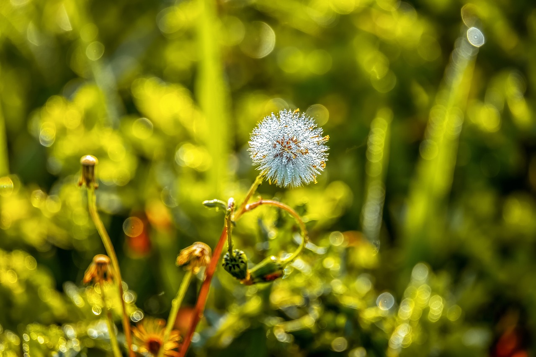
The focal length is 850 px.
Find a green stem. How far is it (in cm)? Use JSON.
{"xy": [113, 259], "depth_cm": 30.2}
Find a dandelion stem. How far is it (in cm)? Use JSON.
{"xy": [291, 214], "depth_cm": 29.2}
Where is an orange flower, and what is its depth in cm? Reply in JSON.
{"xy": [155, 337], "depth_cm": 31.8}
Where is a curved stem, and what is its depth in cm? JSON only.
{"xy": [204, 292], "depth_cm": 30.5}
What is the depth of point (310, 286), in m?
0.328
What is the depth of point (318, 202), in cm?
37.6
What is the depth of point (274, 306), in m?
0.332
